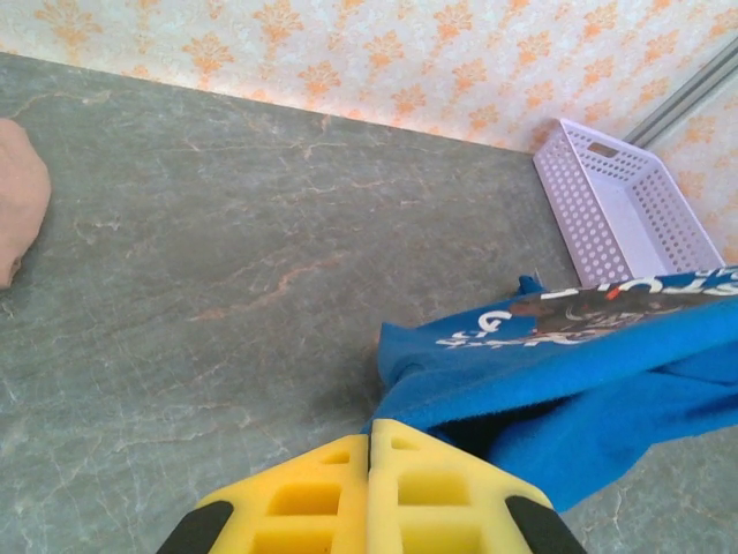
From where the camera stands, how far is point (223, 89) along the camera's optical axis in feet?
1.87

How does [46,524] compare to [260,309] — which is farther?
[260,309]

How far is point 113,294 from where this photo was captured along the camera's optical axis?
381mm

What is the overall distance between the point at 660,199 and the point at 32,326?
939 millimetres

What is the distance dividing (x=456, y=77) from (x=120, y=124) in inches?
17.69

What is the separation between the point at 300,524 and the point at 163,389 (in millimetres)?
341

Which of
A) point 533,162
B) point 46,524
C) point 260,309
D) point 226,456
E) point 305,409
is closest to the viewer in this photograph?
point 46,524

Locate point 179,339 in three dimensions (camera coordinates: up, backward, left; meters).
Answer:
(-0.053, -0.385, 0.157)

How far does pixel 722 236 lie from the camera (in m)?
0.75

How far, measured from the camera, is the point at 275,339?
42.0 cm

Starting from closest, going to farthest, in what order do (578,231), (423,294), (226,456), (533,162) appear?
1. (226,456)
2. (423,294)
3. (578,231)
4. (533,162)

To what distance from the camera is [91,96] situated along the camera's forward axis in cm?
48.3

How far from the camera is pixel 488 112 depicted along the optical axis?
0.73m

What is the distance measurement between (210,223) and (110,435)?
0.22 metres

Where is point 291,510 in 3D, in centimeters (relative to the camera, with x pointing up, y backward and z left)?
(-3.5, -6.9, 1.1)

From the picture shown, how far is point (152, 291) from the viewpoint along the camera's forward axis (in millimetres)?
397

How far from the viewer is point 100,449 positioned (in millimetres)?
320

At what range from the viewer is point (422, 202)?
61.3cm

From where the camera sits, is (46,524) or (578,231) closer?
(46,524)

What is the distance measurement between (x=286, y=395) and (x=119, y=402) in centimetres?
13.0

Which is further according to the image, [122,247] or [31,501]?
[122,247]

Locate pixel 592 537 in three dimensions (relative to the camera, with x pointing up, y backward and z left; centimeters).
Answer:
(-25.7, -44.5, -22.7)

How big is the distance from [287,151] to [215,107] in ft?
0.33
